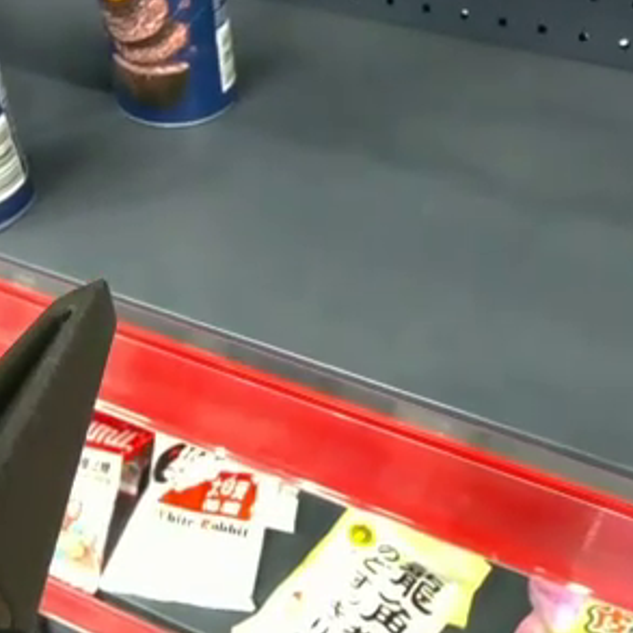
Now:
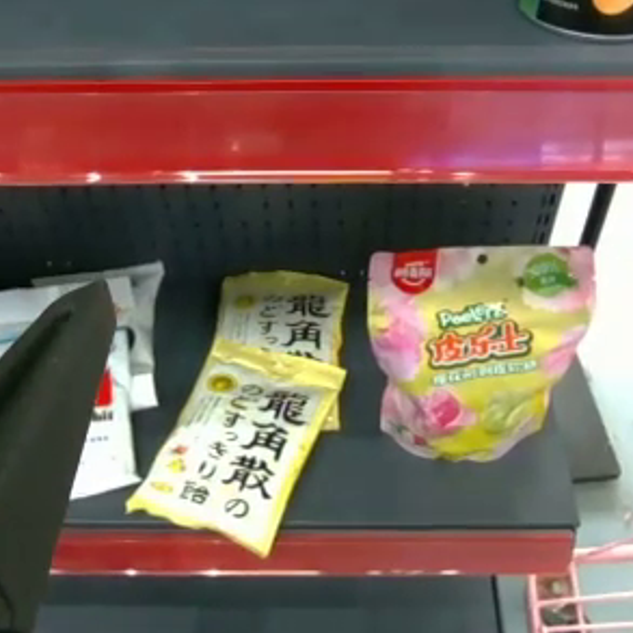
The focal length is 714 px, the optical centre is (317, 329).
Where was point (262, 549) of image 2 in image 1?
out of view
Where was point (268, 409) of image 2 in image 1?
[399, 583]
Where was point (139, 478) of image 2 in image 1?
[252, 608]
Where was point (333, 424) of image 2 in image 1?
[460, 621]
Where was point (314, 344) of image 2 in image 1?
hidden
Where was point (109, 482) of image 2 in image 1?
[222, 602]
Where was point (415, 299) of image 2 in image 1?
hidden
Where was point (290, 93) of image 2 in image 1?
[535, 487]
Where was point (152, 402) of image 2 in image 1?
[288, 529]
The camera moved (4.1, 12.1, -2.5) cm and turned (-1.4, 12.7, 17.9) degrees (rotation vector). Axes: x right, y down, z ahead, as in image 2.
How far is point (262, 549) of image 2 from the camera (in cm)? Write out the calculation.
In image 1: out of view, so can't triangulate
Depth by eye ≈ 57.2 cm
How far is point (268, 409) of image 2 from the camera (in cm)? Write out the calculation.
In image 1: (399, 583)
Lens distortion: small
Without the rotation = (399, 583) rotated by (1.4, -12.7, -17.9) degrees = (313, 548)
Parallax in y = 548 - 409 = 139 px
Pixels from centre = 548 - 329 = 219 px
Depth = (focal length × move down - pixels from centre × move ahead) / parallax = (714 × 12.1 - 219 × (-2.5)) / 139 = (8639.4 - (-547.5)) / 139 = 9186.9 / 139 = 66.1 cm
